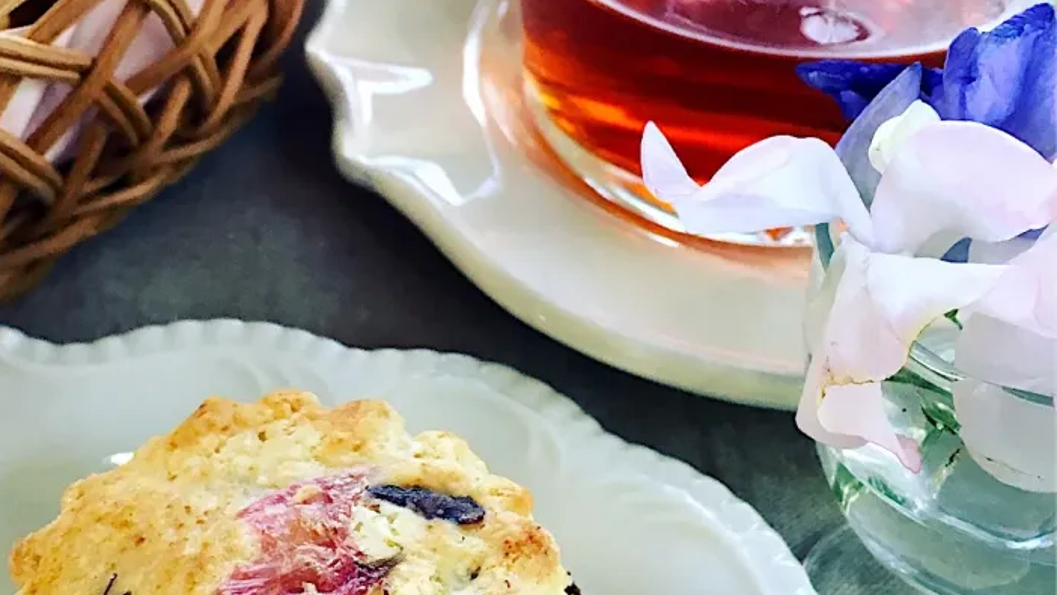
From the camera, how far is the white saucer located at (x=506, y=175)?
0.349 metres
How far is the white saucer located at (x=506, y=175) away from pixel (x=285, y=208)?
0.037 metres
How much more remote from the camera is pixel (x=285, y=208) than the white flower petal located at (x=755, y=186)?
0.103 metres
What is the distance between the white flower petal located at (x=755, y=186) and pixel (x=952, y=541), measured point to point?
0.059 metres
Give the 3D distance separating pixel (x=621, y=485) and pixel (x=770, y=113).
0.065 metres
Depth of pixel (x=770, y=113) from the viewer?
0.325 metres
